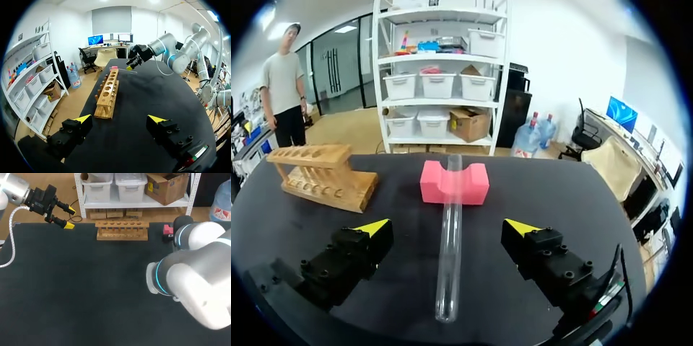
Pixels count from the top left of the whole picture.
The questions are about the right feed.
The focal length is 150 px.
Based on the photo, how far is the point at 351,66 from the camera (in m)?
2.220

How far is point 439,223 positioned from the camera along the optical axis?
175 mm

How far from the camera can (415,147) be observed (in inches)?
63.11

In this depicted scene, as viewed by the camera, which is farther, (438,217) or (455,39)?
(455,39)

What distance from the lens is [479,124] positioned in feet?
4.658

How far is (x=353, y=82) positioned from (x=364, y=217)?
3.704 m

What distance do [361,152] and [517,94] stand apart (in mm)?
1860

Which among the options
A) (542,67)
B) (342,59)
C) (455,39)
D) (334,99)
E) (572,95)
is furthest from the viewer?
(334,99)

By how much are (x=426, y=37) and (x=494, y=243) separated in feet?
6.088

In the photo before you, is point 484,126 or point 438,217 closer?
point 438,217

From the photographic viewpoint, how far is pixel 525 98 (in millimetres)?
1352

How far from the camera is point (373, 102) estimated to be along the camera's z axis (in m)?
2.854

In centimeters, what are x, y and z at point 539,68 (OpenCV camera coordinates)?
(108.2, -123.9, 135.6)

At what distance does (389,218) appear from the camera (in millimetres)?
172

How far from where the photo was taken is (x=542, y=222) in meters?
0.175

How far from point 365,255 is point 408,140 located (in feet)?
4.975

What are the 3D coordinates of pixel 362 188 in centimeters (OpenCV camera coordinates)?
(-12.5, 2.8, 18.7)
